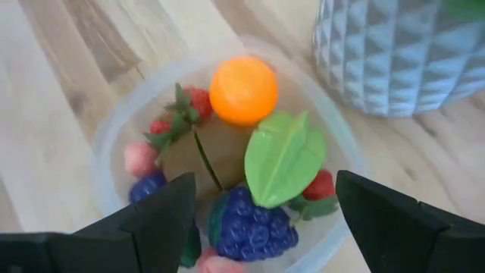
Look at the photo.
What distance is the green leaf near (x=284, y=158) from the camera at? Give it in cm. 15.1
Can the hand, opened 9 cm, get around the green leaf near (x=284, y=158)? Yep.
